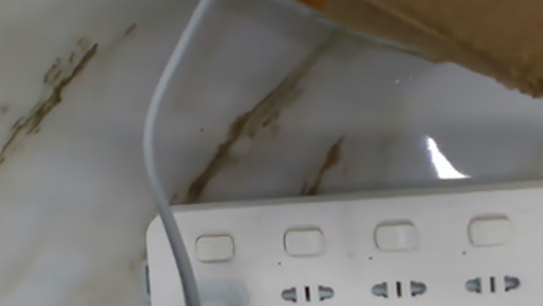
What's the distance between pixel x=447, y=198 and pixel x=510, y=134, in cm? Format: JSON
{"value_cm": 5.5}
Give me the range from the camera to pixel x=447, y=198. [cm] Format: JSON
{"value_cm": 31.9}
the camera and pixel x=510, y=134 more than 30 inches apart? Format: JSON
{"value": false}
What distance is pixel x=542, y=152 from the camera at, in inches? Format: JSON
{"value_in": 13.6}
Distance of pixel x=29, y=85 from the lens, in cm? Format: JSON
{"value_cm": 33.7}
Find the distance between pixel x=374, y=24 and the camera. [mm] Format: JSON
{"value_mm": 215}
